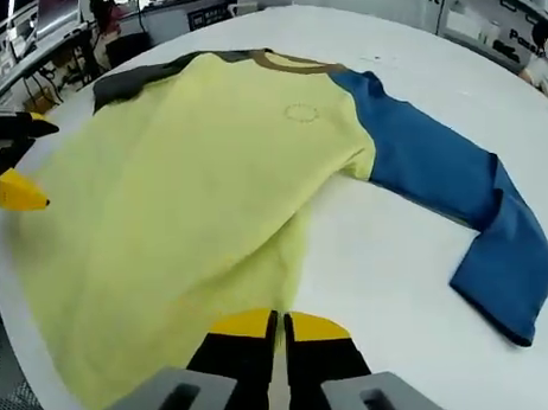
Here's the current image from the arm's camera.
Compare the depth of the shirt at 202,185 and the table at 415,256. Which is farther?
the shirt
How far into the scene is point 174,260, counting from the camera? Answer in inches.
5.5 inches
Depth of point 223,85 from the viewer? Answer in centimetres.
27.2 centimetres
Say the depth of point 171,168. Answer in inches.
7.3 inches
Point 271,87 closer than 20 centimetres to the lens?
no
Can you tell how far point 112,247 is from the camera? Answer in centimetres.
14.3 centimetres
